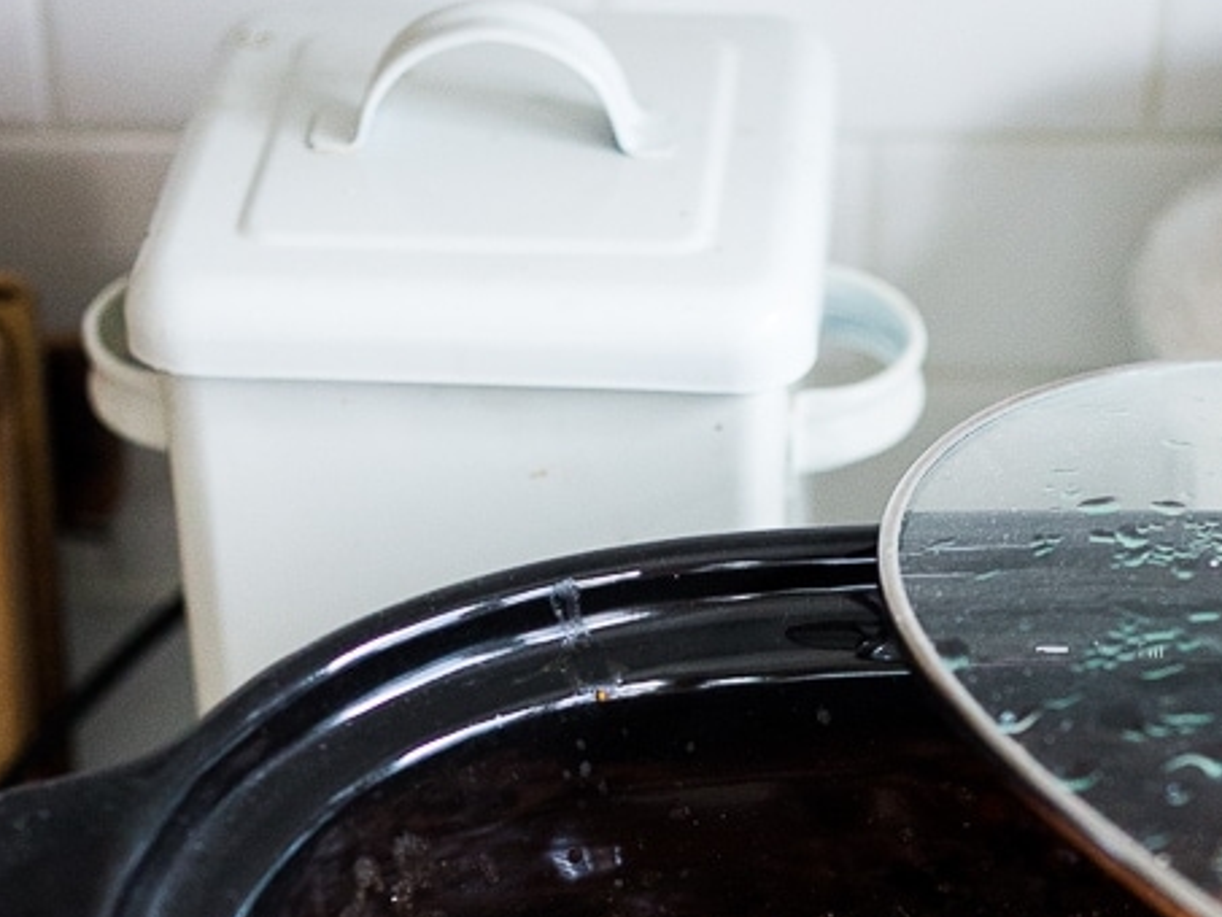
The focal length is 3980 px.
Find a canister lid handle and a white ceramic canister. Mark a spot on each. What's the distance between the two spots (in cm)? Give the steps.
Canister lid handle: pixel (508, 36), depth ≈ 103.9 cm
White ceramic canister: pixel (489, 311), depth ≈ 102.3 cm
Gap in the image plane ≈ 7.5 cm
Depth gap = 103.9 − 102.3 = 1.6 cm
Total distance = √(gap in the image plane² + depth gap²) = √(7.5² + 1.6²) = 7.7 cm
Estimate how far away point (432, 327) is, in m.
1.02
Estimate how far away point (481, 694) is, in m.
0.98
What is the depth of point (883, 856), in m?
1.06
